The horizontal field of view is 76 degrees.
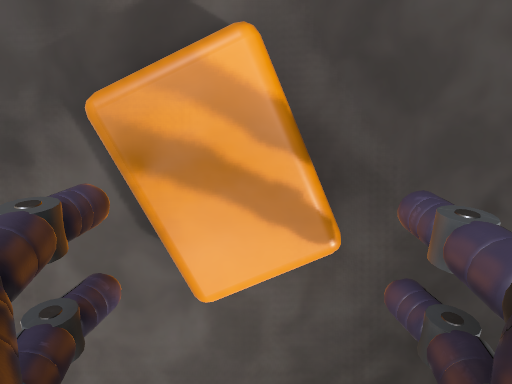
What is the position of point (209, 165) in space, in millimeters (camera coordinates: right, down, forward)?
(-25, -14, 174)

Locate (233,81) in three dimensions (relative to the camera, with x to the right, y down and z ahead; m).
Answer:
(-0.011, -0.055, 0.162)

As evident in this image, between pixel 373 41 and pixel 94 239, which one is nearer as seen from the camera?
pixel 373 41

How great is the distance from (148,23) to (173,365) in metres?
0.267

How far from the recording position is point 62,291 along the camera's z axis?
0.258 meters

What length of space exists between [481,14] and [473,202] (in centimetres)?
12.7

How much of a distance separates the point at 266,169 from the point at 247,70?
0.051m

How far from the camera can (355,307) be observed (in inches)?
10.62

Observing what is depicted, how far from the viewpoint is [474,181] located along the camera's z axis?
0.239 m

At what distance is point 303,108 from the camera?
0.220m

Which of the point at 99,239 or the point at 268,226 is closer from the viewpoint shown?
the point at 268,226

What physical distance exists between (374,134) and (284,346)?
0.621 feet

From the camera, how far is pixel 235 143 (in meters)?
0.171

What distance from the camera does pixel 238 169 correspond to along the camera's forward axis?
0.575 feet

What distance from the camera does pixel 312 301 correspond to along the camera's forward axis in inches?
10.51

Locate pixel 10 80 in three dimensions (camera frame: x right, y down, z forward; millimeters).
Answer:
(-158, -72, 210)

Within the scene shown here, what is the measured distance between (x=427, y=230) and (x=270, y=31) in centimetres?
15.2

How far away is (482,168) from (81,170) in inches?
11.26

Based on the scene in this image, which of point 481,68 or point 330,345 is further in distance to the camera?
point 330,345

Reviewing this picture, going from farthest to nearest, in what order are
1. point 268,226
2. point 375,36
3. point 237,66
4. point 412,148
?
point 412,148 → point 375,36 → point 268,226 → point 237,66

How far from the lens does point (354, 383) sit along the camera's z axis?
29.4cm

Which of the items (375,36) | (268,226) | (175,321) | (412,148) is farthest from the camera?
(175,321)

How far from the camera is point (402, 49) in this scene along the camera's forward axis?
210mm
